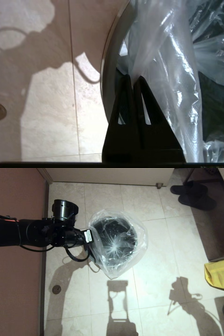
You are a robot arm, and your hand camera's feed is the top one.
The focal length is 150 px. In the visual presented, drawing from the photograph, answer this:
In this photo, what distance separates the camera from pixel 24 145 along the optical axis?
19.28 inches

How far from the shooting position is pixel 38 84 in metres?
0.430

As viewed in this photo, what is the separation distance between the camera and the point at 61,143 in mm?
505

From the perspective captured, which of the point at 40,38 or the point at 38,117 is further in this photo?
the point at 38,117

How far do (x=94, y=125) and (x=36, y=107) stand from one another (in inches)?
7.22

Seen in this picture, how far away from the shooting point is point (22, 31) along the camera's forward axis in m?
0.383

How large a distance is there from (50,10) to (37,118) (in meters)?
0.302

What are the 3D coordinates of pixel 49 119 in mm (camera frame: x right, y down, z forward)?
(-193, 109, 471)

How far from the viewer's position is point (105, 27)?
1.336 ft

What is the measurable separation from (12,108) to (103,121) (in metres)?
0.267

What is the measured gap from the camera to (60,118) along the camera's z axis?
1.557 feet

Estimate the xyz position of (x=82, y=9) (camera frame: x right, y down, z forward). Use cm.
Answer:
(-7.5, -18.5, 38.7)

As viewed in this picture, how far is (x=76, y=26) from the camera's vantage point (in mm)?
397

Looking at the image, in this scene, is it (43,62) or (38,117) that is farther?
(38,117)

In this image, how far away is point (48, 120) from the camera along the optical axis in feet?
1.547

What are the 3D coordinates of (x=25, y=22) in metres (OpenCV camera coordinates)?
(-0.208, -0.148, 0.378)

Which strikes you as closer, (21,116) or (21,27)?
(21,27)

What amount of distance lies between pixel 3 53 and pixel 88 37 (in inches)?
8.48

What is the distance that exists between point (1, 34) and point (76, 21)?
0.182 metres

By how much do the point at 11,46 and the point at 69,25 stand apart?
0.154 meters

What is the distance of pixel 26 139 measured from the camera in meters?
0.483
